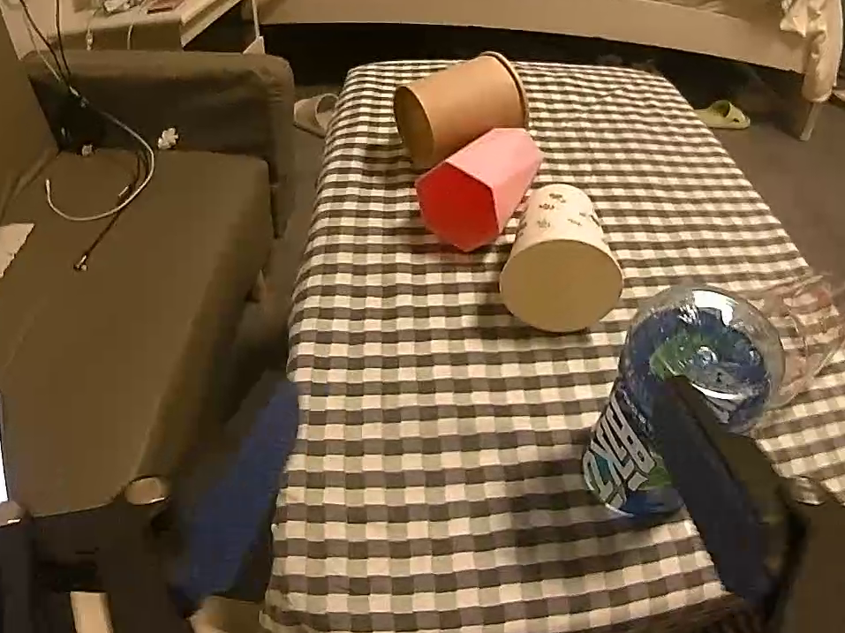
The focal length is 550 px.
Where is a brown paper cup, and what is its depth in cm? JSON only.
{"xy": [462, 108], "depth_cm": 41.3}
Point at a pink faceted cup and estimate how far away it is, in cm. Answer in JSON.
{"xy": [479, 187], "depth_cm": 34.8}
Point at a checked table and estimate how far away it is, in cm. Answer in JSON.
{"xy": [460, 481], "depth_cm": 25.5}
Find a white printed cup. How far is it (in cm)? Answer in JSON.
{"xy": [562, 258], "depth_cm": 30.3}
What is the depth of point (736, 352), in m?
0.19
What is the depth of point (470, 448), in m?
0.27
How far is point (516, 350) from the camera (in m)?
0.32
